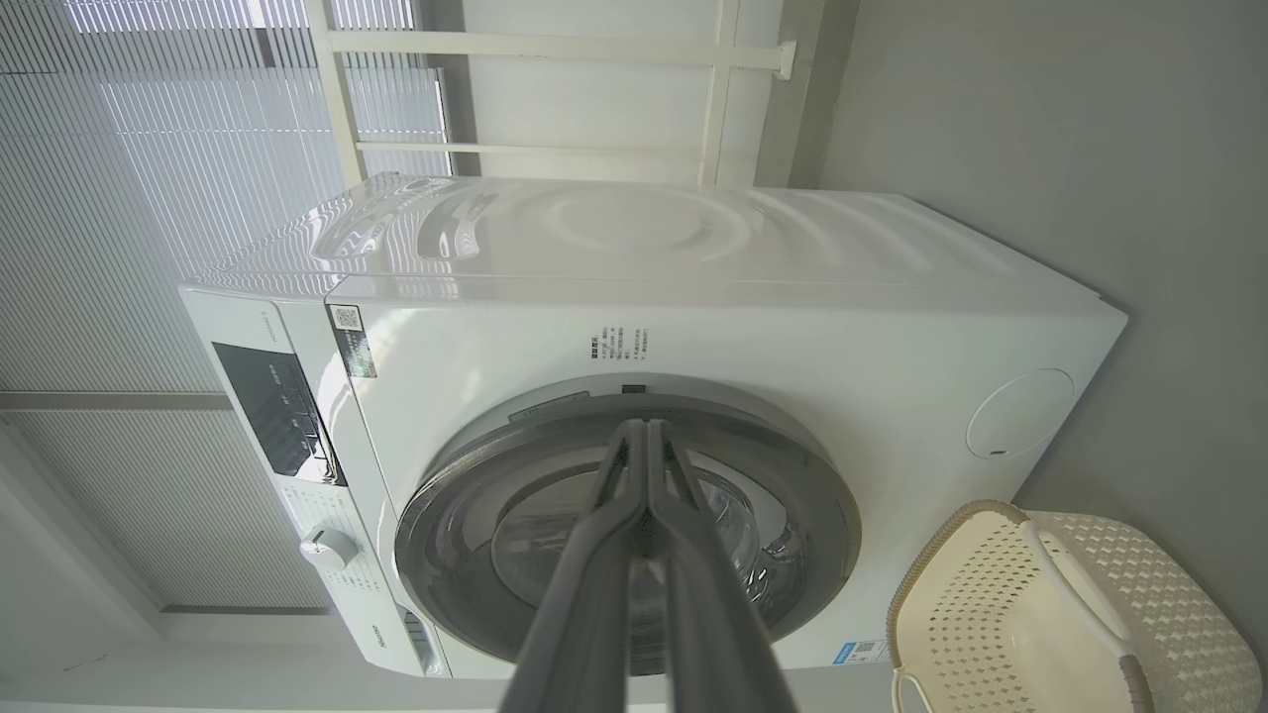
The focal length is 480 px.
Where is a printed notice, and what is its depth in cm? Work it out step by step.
Position in the image: (618, 343)
Endpoints: (590, 343), (648, 343)
Span in pixels = 648 - 590 = 58 px
Physical span ≈ 4.6 cm
Depth = focal length * physical span / span in pixels = 480 * 4.6 / 58 = 38.1 cm
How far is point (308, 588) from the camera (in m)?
1.691
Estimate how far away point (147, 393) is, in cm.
128.7
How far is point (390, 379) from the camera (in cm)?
40.3
